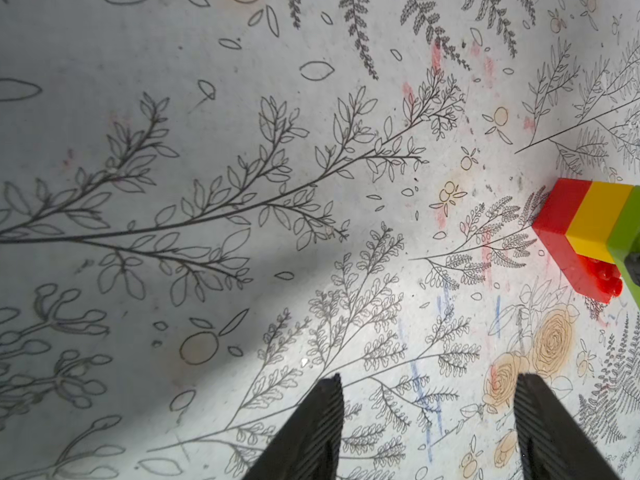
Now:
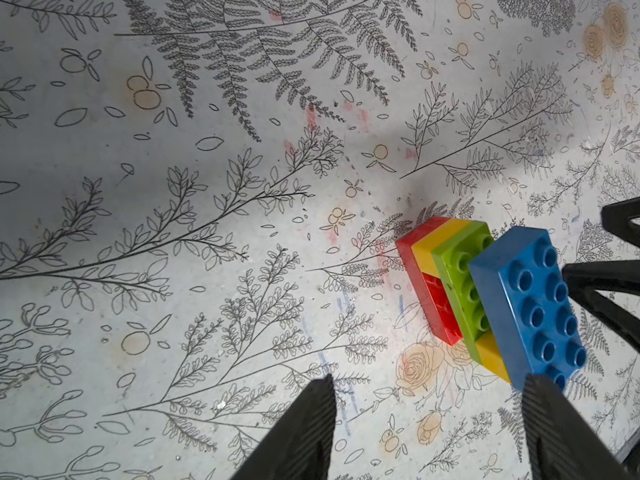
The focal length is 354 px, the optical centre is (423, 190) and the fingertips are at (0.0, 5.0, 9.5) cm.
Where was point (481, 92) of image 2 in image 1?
[600, 61]
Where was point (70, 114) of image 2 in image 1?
out of view
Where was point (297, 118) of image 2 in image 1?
[420, 55]
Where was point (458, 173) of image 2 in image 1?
[568, 155]
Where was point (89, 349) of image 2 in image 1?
[134, 356]
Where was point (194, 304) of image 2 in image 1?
[278, 295]
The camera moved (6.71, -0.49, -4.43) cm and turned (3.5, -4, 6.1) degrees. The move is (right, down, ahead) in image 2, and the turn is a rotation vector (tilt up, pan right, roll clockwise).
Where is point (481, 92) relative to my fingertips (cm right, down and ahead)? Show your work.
Same point in image 1: (600, 61)
Lens distortion: small
Without the rotation = (600, 61) rotated by (-3.5, 4, -6.1) degrees = (614, 61)
Parallax in x = 614 − 481 = 133 px
Pixels from centre = 614 − 423 = 191 px
Depth = (focal length × move right − pixels from centre × move ahead) ÷ parallax = (354 × 6.71 − 191 × (-4.43)) ÷ 133 = (2375.34 − (-846.13)) ÷ 133 = 3221.47 ÷ 133 = 24.2 cm
Right of the camera ≈ 4.0 cm
Down from the camera ≈ -6.3 cm
Offset = (right, down, depth) − fingertips = (4.0, -6.3, 24.2) − (0.0, 5.0, 9.5) = (4.0, -11.3, 14.7) cm
Between the fingers? no
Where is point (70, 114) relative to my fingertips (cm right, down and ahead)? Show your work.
Same point in image 1: out of view, so can't triangulate
Depth ≈ 13.3 cm
Right of the camera ≈ -13.4 cm
Down from the camera ≈ -2.7 cm
Offset = (right, down, depth) − fingertips = (-13.4, -2.7, 13.3) − (0.0, 5.0, 9.5) = (-13.4, -7.7, 3.8) cm
Between the fingers? no
